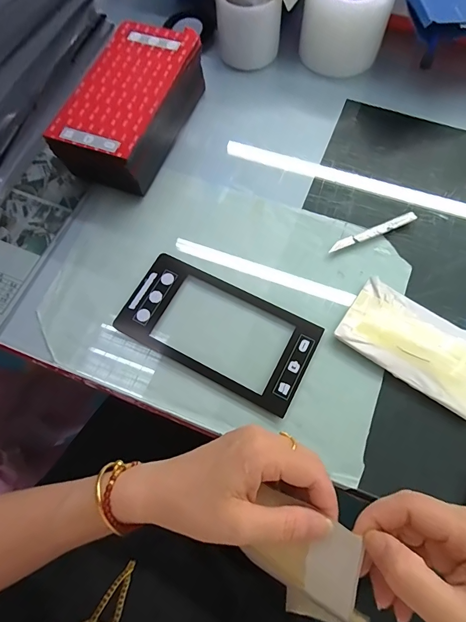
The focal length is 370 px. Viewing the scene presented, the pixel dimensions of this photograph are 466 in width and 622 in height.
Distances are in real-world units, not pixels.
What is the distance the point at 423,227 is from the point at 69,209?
0.421 m

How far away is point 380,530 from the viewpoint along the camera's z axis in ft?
0.693

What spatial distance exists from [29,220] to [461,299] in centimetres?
50.2

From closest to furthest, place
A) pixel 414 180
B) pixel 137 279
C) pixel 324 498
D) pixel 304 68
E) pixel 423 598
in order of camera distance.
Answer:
pixel 423 598 < pixel 324 498 < pixel 137 279 < pixel 414 180 < pixel 304 68

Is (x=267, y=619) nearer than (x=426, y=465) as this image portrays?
No

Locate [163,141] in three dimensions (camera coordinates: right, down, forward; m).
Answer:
(-0.085, -0.206, 0.445)

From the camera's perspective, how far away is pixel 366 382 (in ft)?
1.187

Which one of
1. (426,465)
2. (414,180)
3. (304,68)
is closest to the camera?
(426,465)

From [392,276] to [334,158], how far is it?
173 millimetres

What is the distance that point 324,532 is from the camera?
224mm

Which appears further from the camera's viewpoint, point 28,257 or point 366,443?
point 28,257

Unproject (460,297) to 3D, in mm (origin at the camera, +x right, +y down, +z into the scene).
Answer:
(242, -14, 390)

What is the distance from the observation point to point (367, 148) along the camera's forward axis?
484mm

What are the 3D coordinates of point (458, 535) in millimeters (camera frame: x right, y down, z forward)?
(118, 117, 191)

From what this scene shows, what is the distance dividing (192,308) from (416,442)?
25.2 centimetres

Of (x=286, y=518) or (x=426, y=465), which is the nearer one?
(x=286, y=518)

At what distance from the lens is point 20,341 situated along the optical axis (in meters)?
0.385

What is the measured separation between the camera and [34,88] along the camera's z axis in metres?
0.459

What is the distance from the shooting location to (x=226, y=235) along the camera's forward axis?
16.88 inches

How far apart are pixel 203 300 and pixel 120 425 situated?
0.316 m

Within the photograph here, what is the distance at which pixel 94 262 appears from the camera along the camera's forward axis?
0.417 metres

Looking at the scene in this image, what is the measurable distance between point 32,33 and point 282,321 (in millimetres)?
445

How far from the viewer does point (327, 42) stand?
0.508 m
